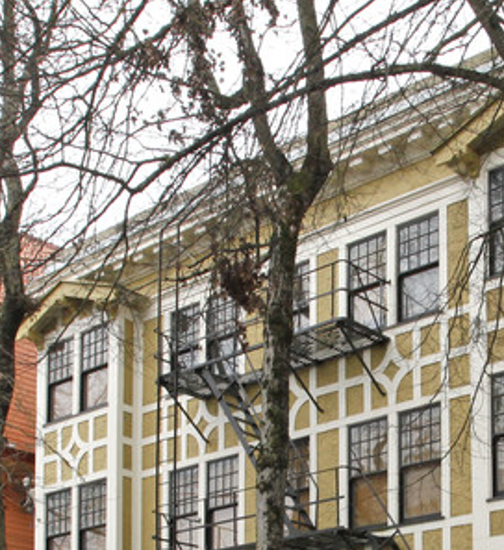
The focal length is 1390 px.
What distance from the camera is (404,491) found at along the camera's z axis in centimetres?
1986

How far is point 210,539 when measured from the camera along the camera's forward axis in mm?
22606

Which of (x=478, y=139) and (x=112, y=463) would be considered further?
(x=112, y=463)

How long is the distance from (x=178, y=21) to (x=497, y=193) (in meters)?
9.49

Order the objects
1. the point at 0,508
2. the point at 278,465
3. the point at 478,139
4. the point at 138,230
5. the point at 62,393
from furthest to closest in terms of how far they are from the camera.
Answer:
the point at 62,393 → the point at 0,508 → the point at 478,139 → the point at 278,465 → the point at 138,230

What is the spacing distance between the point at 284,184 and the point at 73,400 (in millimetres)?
12767

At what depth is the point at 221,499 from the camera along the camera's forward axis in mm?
22652

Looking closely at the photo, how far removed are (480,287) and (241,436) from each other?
4336mm

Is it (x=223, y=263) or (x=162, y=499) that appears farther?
(x=162, y=499)

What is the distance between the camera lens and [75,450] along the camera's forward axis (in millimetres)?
25572

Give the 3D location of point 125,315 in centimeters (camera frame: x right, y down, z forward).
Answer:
(-227, 75, 2535)

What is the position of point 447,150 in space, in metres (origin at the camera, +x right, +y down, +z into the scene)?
(2.80, -1.78, 19.99)

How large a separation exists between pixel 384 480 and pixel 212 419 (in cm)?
397

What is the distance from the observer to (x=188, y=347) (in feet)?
76.9

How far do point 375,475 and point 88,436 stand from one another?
6887mm

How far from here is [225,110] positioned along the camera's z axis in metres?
11.5

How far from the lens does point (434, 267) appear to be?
66.3 feet

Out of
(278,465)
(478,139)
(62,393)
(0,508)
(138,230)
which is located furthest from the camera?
(62,393)

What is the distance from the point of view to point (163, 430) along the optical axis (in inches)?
952

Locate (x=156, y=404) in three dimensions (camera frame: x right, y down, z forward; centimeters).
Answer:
(-164, 224, 2409)

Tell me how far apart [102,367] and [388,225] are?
716 centimetres

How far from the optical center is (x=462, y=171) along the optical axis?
64.9 ft

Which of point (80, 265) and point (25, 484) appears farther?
point (25, 484)
